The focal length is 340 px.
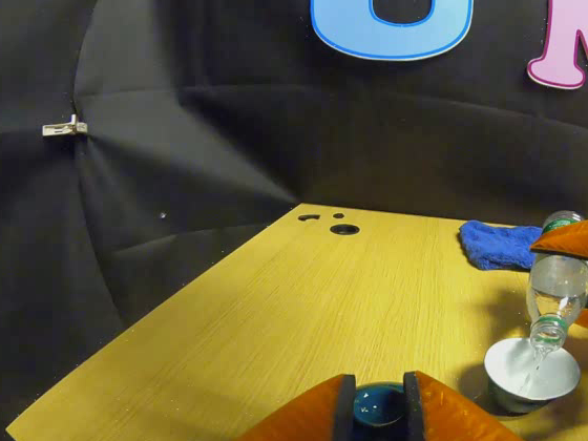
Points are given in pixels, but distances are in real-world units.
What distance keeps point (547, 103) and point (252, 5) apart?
60.3cm

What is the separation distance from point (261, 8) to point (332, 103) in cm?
26.9

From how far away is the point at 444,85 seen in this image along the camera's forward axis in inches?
20.17

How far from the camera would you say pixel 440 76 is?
0.506 meters

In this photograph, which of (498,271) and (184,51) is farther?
(184,51)

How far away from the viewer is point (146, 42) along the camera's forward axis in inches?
22.61

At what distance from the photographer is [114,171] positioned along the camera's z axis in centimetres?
63.0

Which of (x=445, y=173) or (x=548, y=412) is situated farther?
(x=445, y=173)

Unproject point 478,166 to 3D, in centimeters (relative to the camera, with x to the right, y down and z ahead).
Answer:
(34.7, -12.3, 56.5)

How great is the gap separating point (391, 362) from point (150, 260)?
61.3 cm

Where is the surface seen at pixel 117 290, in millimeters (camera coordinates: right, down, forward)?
(-409, 169, 674)

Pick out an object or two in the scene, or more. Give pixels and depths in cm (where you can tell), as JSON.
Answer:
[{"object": "wooden table", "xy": [288, 313], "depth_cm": 36.6}, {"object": "dark blue teacup lid", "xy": [379, 416], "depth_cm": 10.4}, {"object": "uncovered teacup", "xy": [532, 371], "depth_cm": 19.1}, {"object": "clear water bottle", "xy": [559, 284]}, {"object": "blue cloth mat", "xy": [503, 245], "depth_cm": 46.2}]

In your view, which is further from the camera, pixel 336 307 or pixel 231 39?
pixel 231 39

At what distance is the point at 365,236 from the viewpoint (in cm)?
59.8

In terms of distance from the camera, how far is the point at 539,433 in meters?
0.157

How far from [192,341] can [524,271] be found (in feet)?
1.558

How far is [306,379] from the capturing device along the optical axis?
10.30 inches

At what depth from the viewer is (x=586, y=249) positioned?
7.50 inches
